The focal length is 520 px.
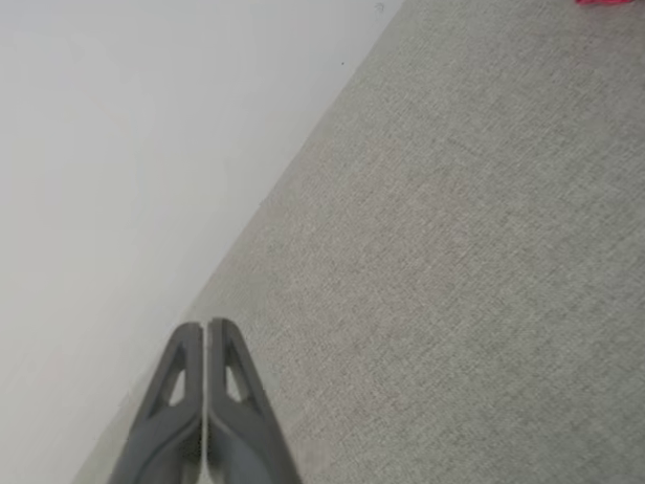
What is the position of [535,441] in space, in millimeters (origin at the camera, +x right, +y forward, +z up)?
(63, 178, -61)

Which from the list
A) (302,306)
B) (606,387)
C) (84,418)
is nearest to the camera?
(606,387)

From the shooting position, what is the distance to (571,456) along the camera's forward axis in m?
0.170

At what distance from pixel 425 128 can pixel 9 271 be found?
543 mm

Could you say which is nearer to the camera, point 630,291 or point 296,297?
point 630,291

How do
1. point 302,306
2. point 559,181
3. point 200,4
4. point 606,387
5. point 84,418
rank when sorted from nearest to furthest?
point 606,387, point 559,181, point 302,306, point 200,4, point 84,418

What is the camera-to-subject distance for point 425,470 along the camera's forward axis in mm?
200

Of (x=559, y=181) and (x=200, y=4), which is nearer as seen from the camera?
(x=559, y=181)

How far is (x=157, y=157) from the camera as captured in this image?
587 millimetres

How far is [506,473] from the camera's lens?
7.10 inches

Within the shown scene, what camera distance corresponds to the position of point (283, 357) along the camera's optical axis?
29.2cm

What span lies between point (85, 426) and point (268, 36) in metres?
0.625

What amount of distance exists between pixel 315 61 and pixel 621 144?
441mm

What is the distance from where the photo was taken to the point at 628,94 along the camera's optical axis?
20.8 cm

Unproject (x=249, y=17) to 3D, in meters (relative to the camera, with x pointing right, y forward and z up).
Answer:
(-0.077, 0.551, 0.239)

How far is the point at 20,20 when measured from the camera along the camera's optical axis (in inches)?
18.56

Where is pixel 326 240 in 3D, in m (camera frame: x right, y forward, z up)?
(0.001, 0.317, 0.001)

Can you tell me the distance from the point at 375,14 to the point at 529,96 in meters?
0.390

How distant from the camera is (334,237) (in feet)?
1.019

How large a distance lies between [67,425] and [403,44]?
0.711 m

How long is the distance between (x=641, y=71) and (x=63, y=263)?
1.959ft

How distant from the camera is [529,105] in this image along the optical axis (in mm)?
244

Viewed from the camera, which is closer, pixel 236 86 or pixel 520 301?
pixel 520 301
